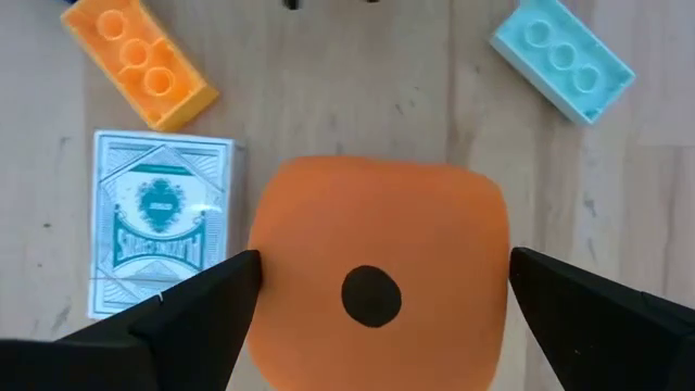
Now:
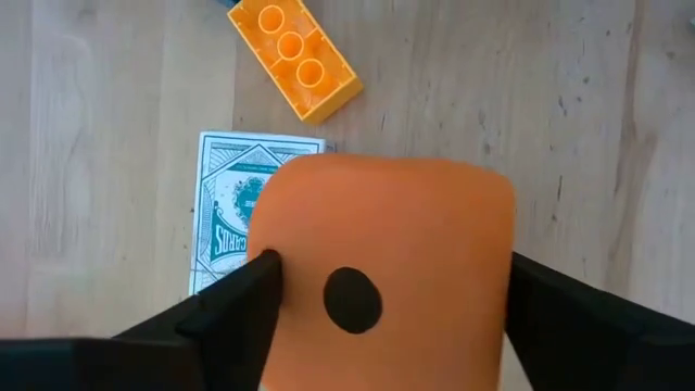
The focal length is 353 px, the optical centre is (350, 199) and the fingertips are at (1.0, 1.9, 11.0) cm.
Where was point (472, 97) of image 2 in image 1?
[324, 103]
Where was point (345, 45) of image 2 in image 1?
[195, 55]
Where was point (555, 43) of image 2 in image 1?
[390, 57]
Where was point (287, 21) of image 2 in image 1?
[130, 28]
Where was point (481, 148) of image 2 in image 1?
[335, 147]
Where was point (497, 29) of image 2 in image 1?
[340, 46]
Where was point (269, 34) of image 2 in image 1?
[112, 40]
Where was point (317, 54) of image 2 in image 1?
[165, 63]
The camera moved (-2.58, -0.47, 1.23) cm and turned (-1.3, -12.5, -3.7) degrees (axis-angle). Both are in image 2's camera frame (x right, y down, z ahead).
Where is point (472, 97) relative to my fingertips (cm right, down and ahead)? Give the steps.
Same point in image 1: (324, 103)
Lens distortion: small
Without the rotation = (324, 103) rotated by (1.3, 12.5, 3.7) degrees = (408, 94)
Disparity in x = 408 − 472 = -64 px
Pixels from centre = 408 − 350 = 58 px
Depth = (focal length × move right − pixels from centre × move ahead) ÷ disparity = (353 × (-2.58) − 58 × 1.23) ÷ (-64) = (-910.74 − 71.34) ÷ (-64) = -982.08 ÷ (-64) = 15.3 cm
Right of the camera = (x − centre x) × depth ÷ focal length = (472 − 350) × 15.3 ÷ 353 = 5.3 cm
Down from the camera = (y − centre y) × depth ÷ focal length = (97 − 199) × 15.3 ÷ 353 = -4.4 cm
From the fingertips = (right, down, depth) − fingertips = (5.3, -4.4, 15.3) − (1.0, 1.9, 11.0) = (4.3, -6.3, 4.3) cm
Between the fingers? no
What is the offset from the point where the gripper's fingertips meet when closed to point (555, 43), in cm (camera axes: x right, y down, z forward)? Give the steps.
Same point in image 1: (390, 57)
Lens distortion: small
Without the rotation = (390, 57) rotated by (1.3, 12.5, 3.7) degrees = (482, 45)
Disparity in x = 482 − 555 = -73 px
Pixels from centre = 482 − 350 = 132 px
Depth = (focal length × move right − pixels from centre × move ahead) ÷ disparity = (353 × (-2.58) − 132 × 1.23) ÷ (-73) = (-910.74 − 162.36) ÷ (-73) = -1073.1 ÷ (-73) = 14.7 cm
Right of the camera ≈ 8.7 cm
Down from the camera ≈ -6.5 cm
From the fingertips = (right, down, depth) − fingertips = (8.7, -6.5, 14.7) − (1.0, 1.9, 11.0) = (7.7, -8.4, 3.7) cm
Between the fingers? no
